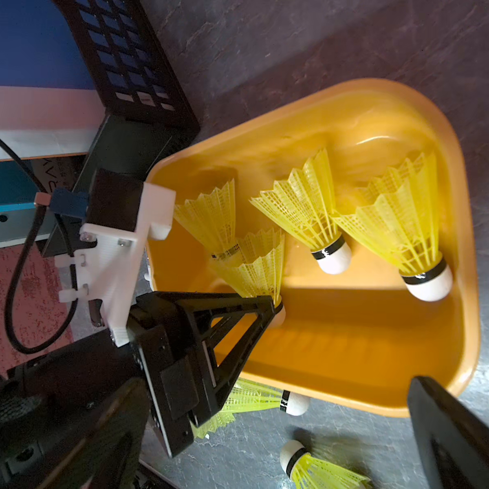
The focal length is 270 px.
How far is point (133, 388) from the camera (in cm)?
8.9
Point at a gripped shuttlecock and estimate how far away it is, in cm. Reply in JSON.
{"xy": [299, 202], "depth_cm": 17.5}
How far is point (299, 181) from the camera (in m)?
0.168
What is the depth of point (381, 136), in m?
0.181
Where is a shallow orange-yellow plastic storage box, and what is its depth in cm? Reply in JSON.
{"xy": [359, 337], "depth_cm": 21.0}
